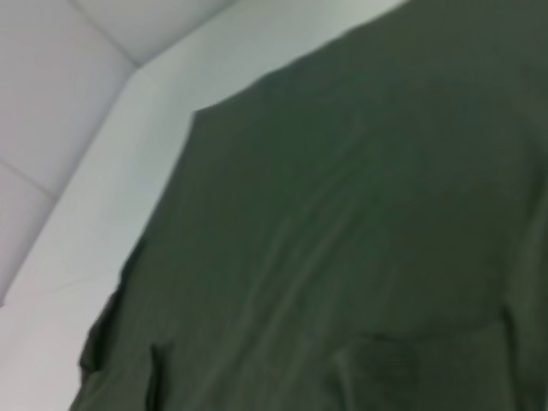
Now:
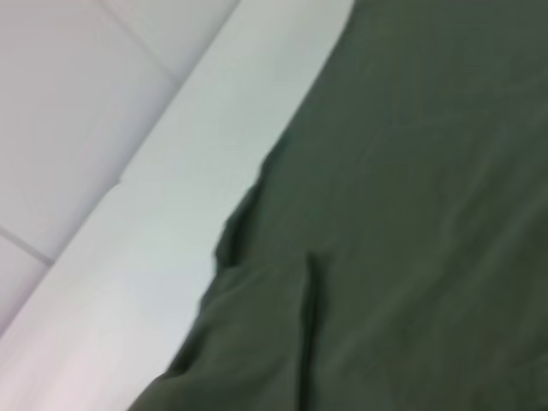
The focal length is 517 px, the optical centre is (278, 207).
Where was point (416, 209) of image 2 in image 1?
[230, 295]
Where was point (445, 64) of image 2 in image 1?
[251, 169]
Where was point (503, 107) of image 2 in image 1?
[285, 203]
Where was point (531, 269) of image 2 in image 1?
[295, 332]
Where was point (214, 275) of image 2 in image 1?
[80, 383]
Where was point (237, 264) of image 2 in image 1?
[100, 367]
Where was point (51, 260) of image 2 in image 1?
out of view
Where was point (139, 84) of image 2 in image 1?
[15, 205]
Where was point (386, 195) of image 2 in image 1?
[211, 286]
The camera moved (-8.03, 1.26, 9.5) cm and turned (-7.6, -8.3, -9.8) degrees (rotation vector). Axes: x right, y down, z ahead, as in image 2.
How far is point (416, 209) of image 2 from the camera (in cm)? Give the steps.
Same point in image 1: (230, 295)
Lens distortion: small
Without the rotation = (230, 295) rotated by (7.6, 8.3, 9.8) degrees = (297, 223)
Parallax in x = 297 - 416 = -119 px
Pixels from centre = 297 - 278 = 19 px
Depth = (focal length × move right - pixels from centre × move ahead) / parallax = (517 × (-8.03) - 19 × 9.5) / (-119) = (-4151.51 - 180.5) / (-119) = -4332.01 / (-119) = 36.4 cm
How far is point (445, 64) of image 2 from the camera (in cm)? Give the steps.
Same point in image 1: (251, 169)
Lens distortion: small
Without the rotation = (251, 169) rotated by (7.6, 8.3, 9.8) degrees = (339, 101)
Parallax in x = 339 - 445 = -106 px
Pixels from centre = 339 - 278 = 61 px
Depth = (focal length × move right - pixels from centre × move ahead) / parallax = (517 × (-8.03) - 61 × 9.5) / (-106) = (-4151.51 - 579.5) / (-106) = -4731.01 / (-106) = 44.6 cm
